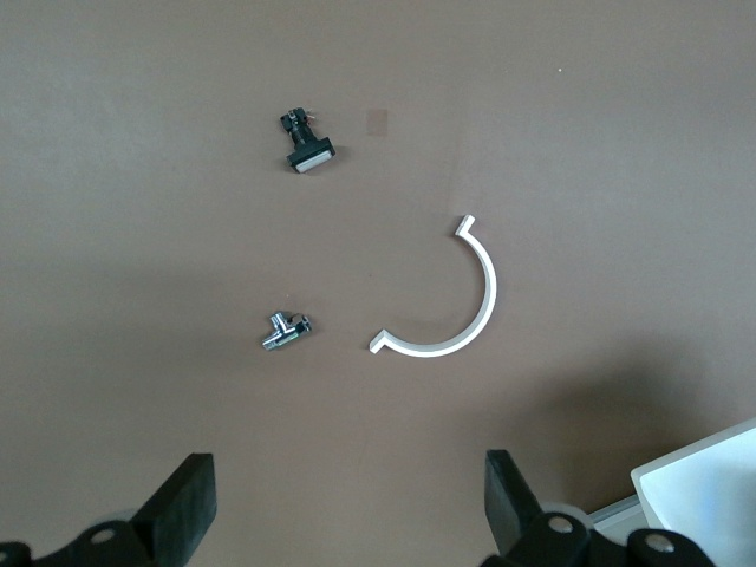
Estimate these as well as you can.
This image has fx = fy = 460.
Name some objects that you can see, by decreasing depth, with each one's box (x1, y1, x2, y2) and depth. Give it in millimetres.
black plastic part: [280, 107, 335, 170]; 499 mm
white plastic bin: [631, 419, 756, 567]; 365 mm

